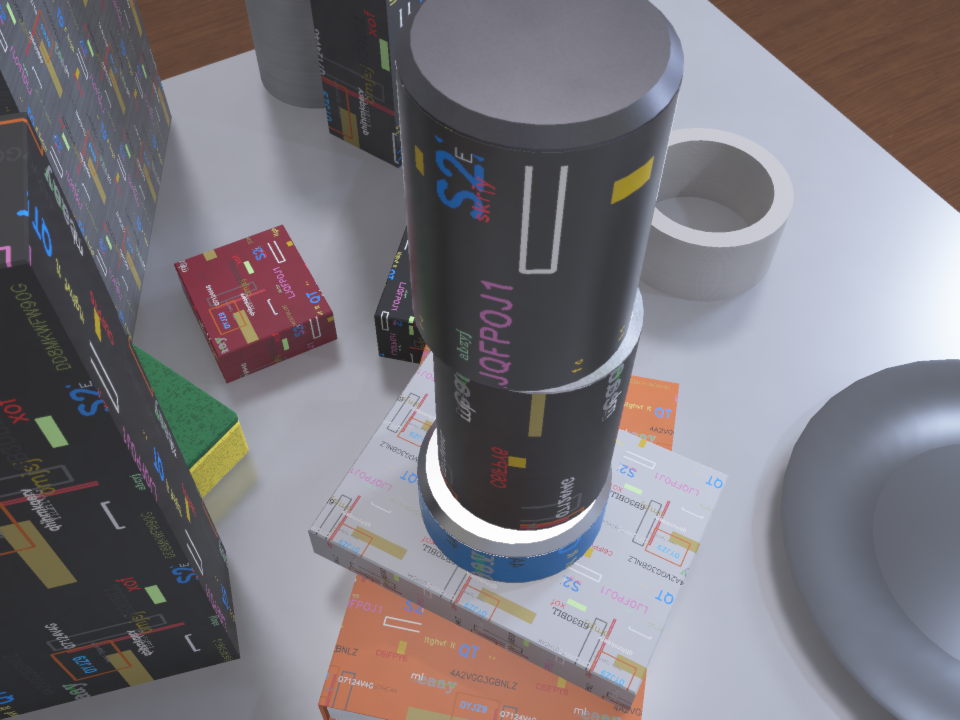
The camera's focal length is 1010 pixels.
| grip width for the box @ column 256, row 302 | 0.07 metres |
| shallower of the roll of tape and the can @ column 531, row 177 | The can |
| depth to the box @ column 256, row 302 | 0.56 metres |
